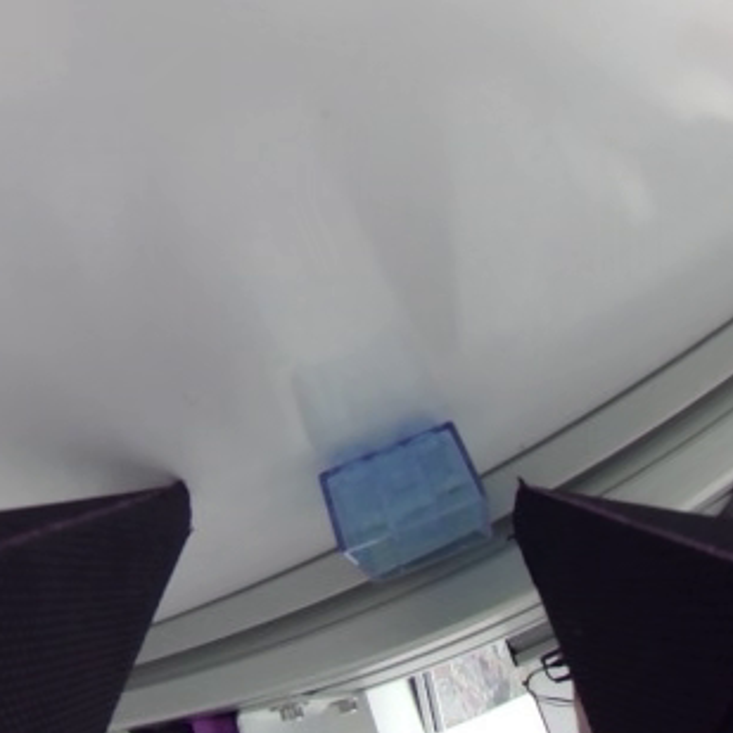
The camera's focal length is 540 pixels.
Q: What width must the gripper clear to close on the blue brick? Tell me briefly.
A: About 32 mm across.
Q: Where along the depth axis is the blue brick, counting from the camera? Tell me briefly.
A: That's 109 mm.
